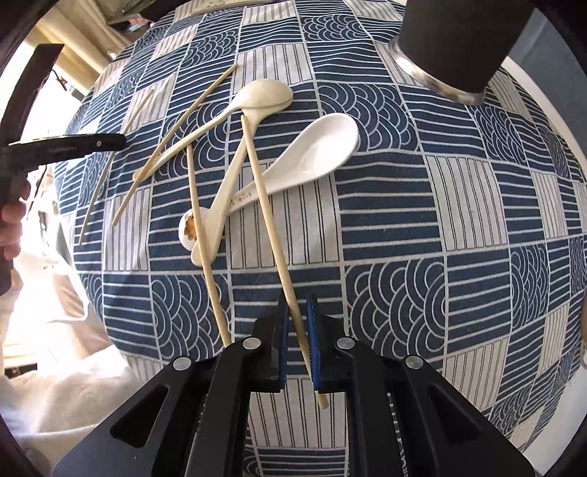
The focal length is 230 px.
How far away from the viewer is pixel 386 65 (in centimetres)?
15.0

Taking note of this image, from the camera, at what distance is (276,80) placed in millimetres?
145

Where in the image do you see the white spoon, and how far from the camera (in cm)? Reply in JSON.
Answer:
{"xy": [319, 150], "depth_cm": 12.8}

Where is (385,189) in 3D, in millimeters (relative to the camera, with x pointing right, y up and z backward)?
(61, 36, -138)

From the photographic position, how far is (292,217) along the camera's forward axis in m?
0.144

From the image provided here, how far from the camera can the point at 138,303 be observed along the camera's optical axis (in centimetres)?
15.2

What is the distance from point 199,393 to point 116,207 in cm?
19.2

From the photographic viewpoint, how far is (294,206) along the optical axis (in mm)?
145

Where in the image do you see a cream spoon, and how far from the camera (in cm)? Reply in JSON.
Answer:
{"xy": [264, 95], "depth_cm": 13.9}

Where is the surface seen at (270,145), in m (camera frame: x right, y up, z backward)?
(-0.016, 0.072, -0.152)

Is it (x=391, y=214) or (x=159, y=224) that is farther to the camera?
(x=159, y=224)

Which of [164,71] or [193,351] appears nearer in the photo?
[193,351]

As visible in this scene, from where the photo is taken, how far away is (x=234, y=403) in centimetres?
5.0

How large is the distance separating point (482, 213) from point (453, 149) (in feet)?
0.182

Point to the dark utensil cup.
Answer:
[458,44]

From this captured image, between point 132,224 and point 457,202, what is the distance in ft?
0.857

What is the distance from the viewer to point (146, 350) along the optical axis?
0.146 metres

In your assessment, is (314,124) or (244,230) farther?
(244,230)

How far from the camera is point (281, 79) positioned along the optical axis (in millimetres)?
160

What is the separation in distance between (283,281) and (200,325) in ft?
0.236
